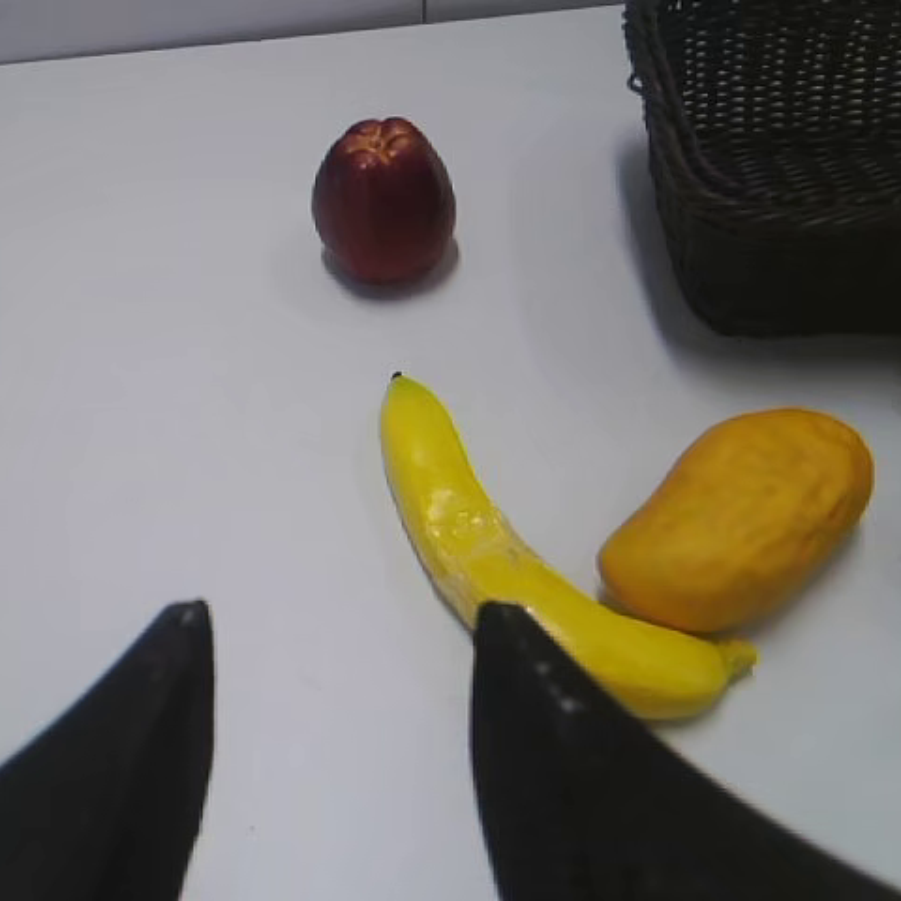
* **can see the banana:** yes
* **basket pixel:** (809, 254)
